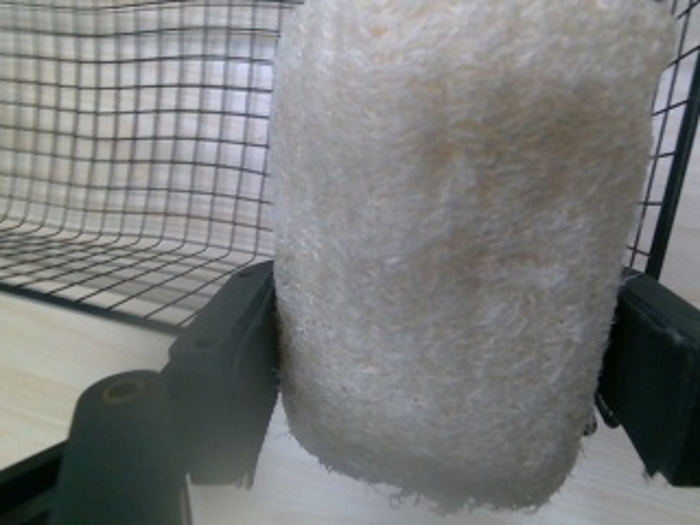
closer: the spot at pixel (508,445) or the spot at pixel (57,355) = The spot at pixel (508,445).
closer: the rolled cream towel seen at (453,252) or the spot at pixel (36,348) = The rolled cream towel seen at (453,252).
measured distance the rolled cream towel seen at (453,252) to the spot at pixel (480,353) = 0.6 inches.
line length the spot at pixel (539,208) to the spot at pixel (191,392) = 2.1 inches.
